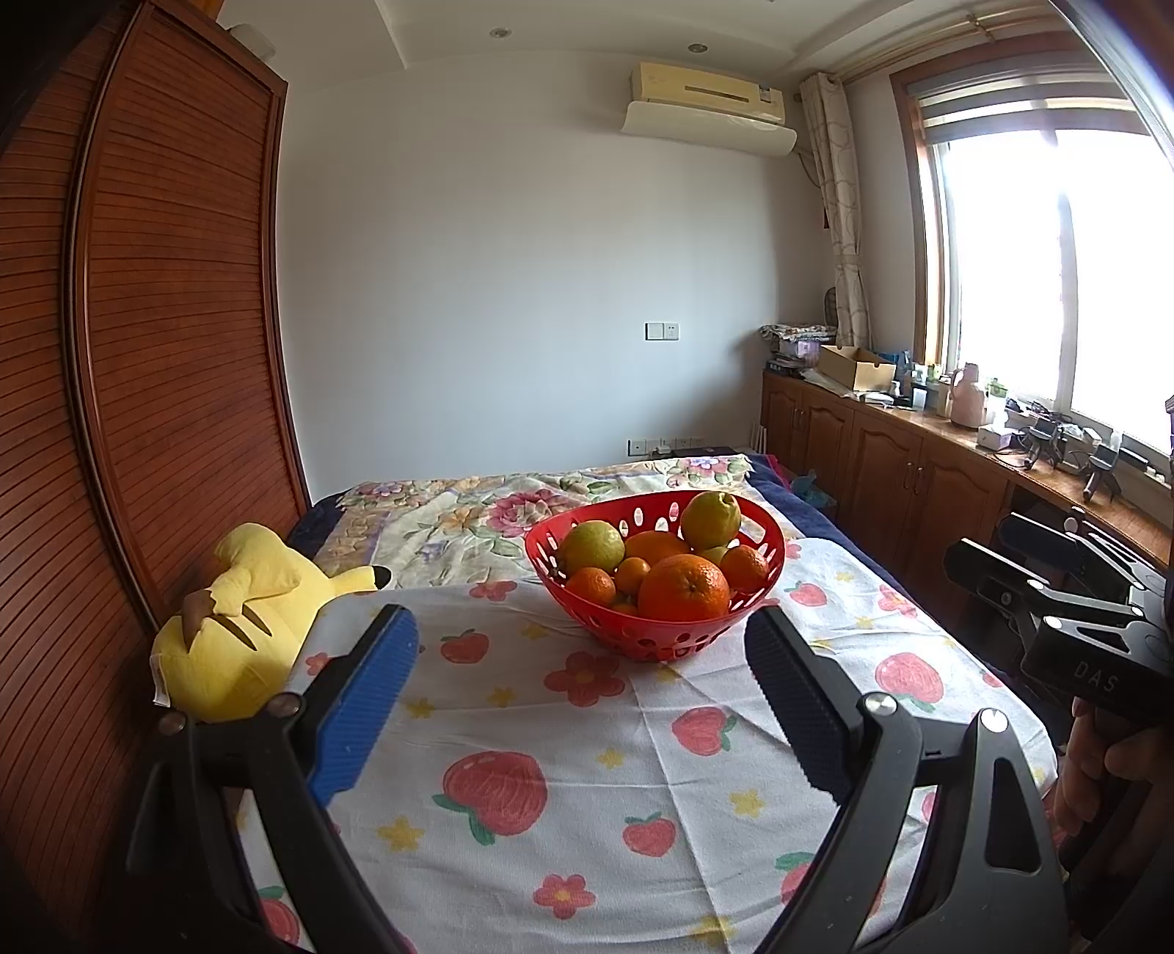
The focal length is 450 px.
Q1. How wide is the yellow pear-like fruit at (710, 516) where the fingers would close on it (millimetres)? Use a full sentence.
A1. The estimated width of the yellow pear-like fruit at (710, 516) is 64 mm.

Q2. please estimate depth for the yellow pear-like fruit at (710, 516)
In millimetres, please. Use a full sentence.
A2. The camera is separated from the yellow pear-like fruit at (710, 516) by 432 mm.

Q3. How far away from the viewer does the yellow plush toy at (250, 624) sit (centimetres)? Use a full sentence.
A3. The distance from the camera to the yellow plush toy at (250, 624) is 50.4 cm.

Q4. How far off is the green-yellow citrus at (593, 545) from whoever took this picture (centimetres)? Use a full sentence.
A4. The green-yellow citrus at (593, 545) lies at roughly 42.2 cm from the camera.

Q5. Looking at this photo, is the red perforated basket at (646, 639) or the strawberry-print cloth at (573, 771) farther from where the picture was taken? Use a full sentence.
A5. When the red perforated basket at (646, 639) and the strawberry-print cloth at (573, 771) are compared by camera distance, the farther is the red perforated basket.

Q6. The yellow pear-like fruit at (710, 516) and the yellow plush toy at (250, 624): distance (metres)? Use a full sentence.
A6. Going straight from the yellow pear-like fruit at (710, 516) to the yellow plush toy at (250, 624) covers 0.641 m.

